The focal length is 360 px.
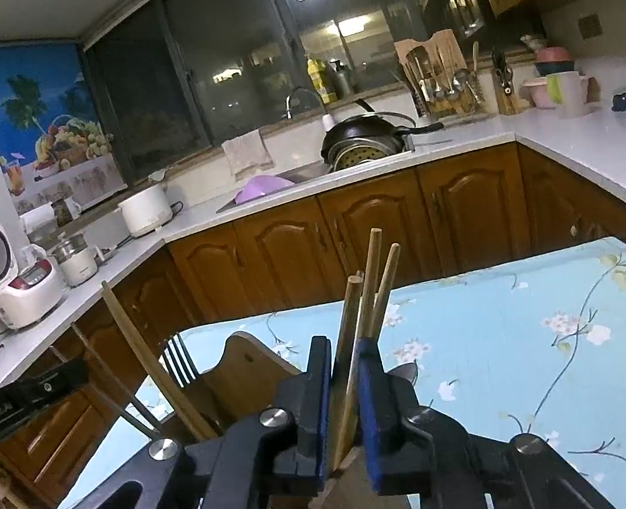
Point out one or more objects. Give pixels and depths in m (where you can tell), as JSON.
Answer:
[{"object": "single chopstick", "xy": [341, 378], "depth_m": 0.121}, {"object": "fork", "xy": [180, 359]}]

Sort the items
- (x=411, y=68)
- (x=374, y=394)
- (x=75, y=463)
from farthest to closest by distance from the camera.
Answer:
(x=411, y=68) → (x=75, y=463) → (x=374, y=394)

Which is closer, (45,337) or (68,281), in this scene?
(45,337)

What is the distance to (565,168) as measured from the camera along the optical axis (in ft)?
2.206

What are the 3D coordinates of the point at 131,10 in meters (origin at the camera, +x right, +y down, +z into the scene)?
(-1.176, -1.530, 1.672)

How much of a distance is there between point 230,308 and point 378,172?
0.869m

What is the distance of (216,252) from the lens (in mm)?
1439

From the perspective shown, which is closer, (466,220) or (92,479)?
(92,479)

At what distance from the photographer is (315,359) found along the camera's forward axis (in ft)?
0.351

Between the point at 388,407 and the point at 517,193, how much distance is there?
4.024ft

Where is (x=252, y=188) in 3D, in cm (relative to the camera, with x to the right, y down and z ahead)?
(-25.9, -28.1, 150.9)

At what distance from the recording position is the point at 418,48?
1255mm

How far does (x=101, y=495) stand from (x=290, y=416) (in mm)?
48

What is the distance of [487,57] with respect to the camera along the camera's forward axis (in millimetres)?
1237

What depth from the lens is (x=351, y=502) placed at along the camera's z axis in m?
0.146

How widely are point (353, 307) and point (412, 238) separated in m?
1.163

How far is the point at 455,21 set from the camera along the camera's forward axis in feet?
4.676

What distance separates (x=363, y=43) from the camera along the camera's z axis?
5.196 feet
